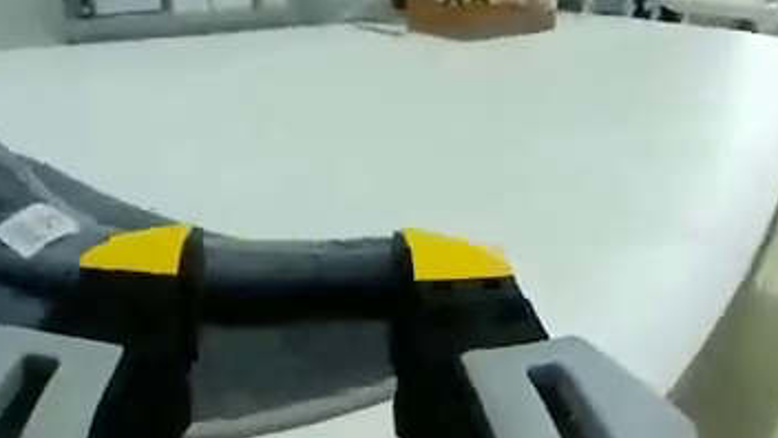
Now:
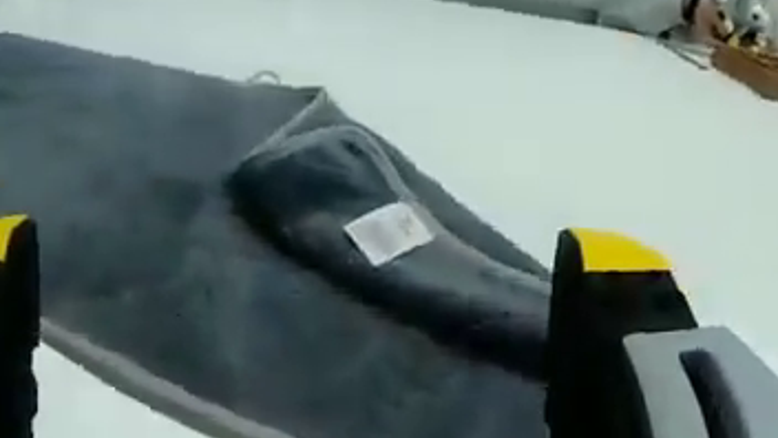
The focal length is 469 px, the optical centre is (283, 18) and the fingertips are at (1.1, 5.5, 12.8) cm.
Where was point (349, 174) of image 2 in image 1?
out of view
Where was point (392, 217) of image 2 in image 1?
[34, 216]
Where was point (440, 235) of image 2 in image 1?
[88, 225]
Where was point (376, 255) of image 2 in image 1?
[25, 249]
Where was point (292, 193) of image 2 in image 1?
out of view
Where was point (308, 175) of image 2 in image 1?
out of view
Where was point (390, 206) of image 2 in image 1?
[31, 207]
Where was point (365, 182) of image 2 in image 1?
[6, 191]
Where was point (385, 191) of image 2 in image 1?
[26, 196]
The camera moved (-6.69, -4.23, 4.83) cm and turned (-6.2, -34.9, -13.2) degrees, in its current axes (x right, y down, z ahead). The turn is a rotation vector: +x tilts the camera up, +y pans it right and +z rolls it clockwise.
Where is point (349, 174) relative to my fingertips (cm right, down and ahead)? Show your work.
Match in image 1: out of view, so can't triangulate
Estimated depth ≈ 26.0 cm
Right of the camera ≈ 3.8 cm
Down from the camera ≈ 9.1 cm
From the fingertips = (right, down, depth) − fingertips = (3.8, 9.1, 26.0) − (1.1, 5.5, 12.8) = (2.7, 3.6, 13.2) cm
Between the fingers? no
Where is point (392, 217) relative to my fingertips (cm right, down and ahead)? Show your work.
Match in image 1: (34, 216)
Lens distortion: significant, but it mostly cancels in the depth
With the camera's turn undone = (34, 216) rotated by (6.2, 34.9, 13.2) degrees = (314, 116)
Parallax in y = 116 − 217 = -101 px
Pixels from centre = 116 − 18 = 98 px
Depth = (focal length × move down − pixels from centre × move ahead) ÷ parallax = (469 × (-4.23) − 98 × 4.83) ÷ (-101) = (-1983.87 − 473.34) ÷ (-101) = -2457.21 ÷ (-101) = 24.3 cm
Right of the camera ≈ 6.2 cm
Down from the camera ≈ 11.3 cm
From the fingertips = (right, down, depth) − fingertips = (6.2, 11.3, 24.3) − (1.1, 5.5, 12.8) = (5.1, 5.8, 11.5) cm
Between the fingers? no
